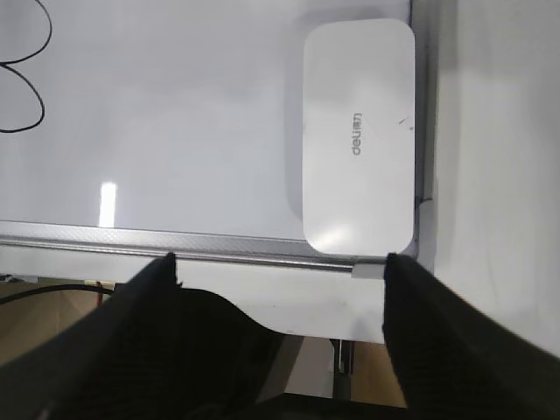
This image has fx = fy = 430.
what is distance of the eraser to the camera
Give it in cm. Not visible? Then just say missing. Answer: 23.7 cm
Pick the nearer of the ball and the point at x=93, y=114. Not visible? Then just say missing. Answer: missing
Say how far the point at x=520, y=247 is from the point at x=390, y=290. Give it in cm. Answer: 18.7 cm
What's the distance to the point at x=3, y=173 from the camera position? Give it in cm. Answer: 31.9 cm
